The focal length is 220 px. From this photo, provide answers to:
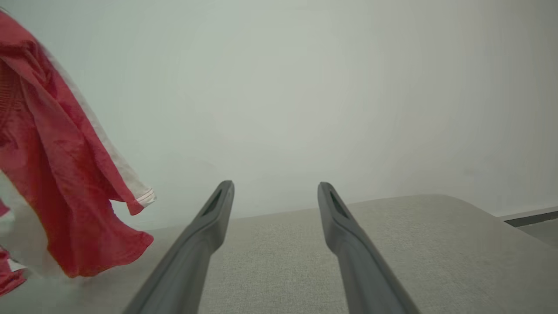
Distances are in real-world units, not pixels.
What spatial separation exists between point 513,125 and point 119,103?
4.179 feet

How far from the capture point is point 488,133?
0.67 meters

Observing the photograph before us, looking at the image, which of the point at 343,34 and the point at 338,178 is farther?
the point at 338,178

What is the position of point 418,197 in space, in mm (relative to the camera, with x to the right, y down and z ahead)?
(317, 90, 472)

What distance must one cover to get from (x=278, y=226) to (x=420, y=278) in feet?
0.78

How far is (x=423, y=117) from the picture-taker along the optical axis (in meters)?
0.66

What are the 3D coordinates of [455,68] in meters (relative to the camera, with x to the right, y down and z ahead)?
(0.538, -0.266, 0.620)

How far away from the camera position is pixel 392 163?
0.70 metres

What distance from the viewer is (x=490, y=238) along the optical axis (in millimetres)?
304

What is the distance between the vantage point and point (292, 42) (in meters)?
0.62

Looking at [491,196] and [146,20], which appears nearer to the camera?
[146,20]

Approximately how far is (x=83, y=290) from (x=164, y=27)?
659 millimetres

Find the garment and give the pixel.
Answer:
(56,174)

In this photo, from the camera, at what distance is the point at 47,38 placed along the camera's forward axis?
0.62 metres

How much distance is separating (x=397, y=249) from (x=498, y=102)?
692 millimetres

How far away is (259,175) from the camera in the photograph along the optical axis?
2.361 feet

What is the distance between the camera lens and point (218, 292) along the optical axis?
272mm

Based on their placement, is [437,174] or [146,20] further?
[437,174]
